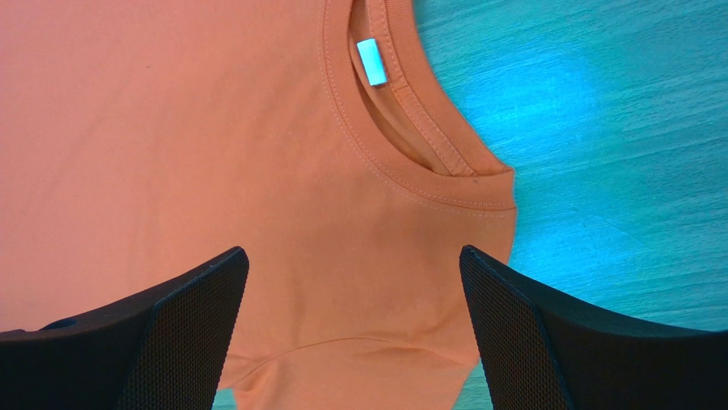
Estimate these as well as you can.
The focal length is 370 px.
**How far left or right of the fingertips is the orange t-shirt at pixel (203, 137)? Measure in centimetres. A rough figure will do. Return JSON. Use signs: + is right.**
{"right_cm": -12}

